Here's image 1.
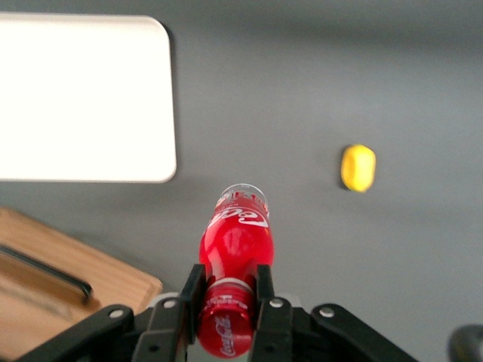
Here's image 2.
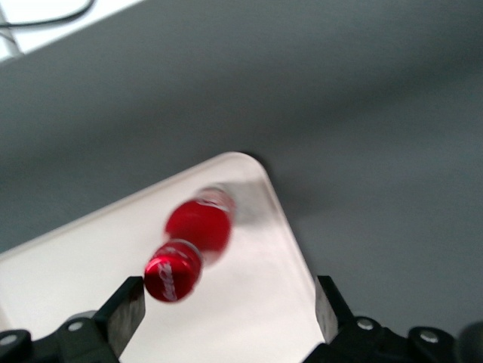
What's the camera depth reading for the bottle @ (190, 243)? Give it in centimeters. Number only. 15.6
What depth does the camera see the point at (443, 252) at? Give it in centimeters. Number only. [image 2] 32.0
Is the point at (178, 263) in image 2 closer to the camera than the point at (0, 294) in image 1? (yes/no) yes
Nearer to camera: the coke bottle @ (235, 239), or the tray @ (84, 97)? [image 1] coke bottle
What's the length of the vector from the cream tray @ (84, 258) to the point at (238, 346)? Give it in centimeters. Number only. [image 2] 20.8
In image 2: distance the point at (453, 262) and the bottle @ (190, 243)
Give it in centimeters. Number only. 31.4
